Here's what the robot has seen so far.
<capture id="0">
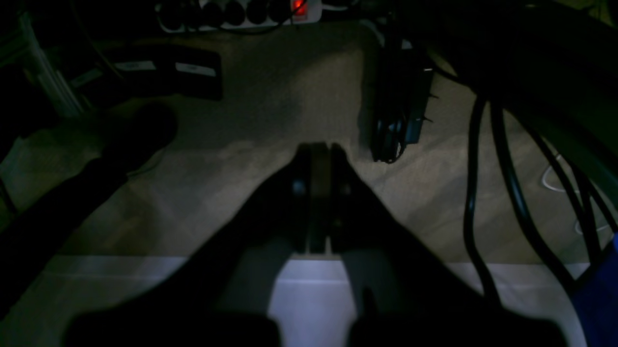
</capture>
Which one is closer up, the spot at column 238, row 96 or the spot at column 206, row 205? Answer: The spot at column 238, row 96
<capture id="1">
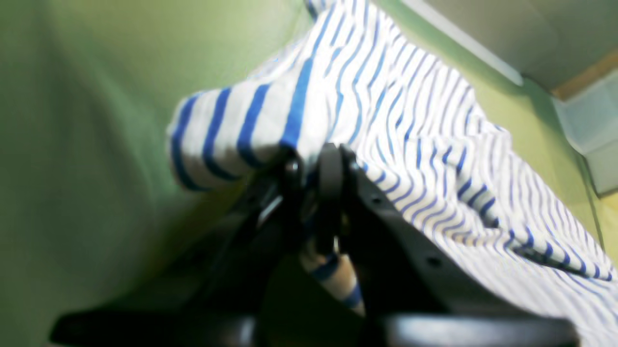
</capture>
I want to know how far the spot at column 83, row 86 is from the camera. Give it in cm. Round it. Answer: 19 cm
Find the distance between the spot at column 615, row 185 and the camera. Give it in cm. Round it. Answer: 50 cm
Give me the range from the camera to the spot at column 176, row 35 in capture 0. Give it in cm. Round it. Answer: 62 cm
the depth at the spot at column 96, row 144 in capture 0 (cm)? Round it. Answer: 80 cm
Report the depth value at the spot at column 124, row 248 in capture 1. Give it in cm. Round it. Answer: 16 cm
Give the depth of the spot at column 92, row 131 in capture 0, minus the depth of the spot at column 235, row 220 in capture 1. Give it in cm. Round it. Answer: 70 cm
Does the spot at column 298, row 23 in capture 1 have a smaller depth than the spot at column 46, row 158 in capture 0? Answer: Yes
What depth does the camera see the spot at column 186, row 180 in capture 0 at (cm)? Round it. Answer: 89 cm
